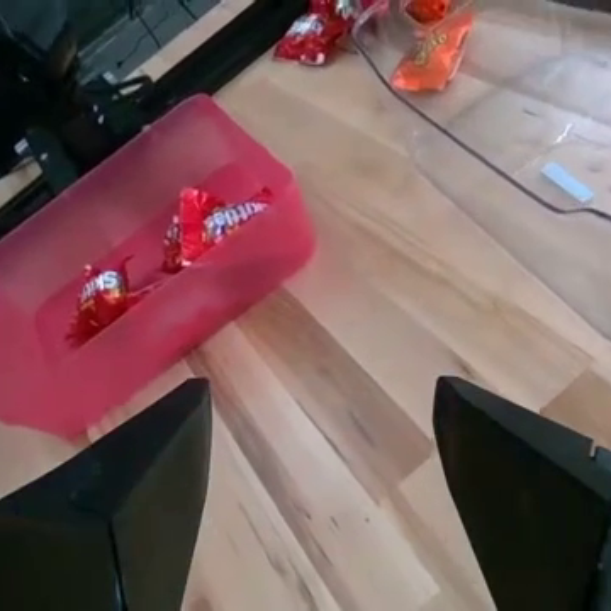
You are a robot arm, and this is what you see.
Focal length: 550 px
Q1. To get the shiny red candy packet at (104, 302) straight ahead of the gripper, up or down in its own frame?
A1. Shift down.

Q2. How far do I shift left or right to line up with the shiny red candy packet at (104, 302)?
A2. Approximately 14.6 centimetres to the left.

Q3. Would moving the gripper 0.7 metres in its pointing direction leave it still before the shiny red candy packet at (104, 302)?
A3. no

